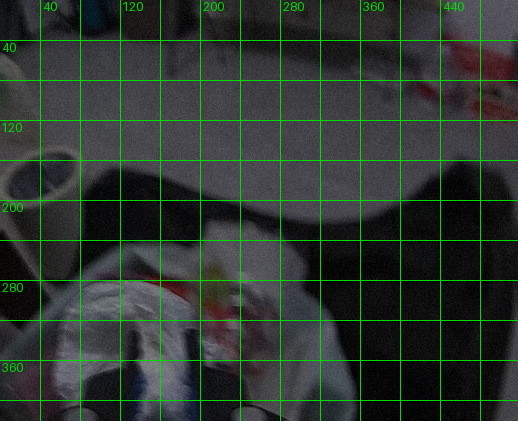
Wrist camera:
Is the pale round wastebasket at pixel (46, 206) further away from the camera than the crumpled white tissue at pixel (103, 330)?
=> Yep.
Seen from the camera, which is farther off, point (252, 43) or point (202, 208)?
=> Point (252, 43).
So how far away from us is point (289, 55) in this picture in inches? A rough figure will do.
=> 75 inches.
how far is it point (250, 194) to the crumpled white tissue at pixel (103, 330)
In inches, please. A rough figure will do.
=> 41 inches.
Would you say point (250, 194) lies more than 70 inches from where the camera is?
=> Nope.
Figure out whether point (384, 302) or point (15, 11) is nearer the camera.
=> Point (384, 302).
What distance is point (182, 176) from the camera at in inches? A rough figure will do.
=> 48 inches.
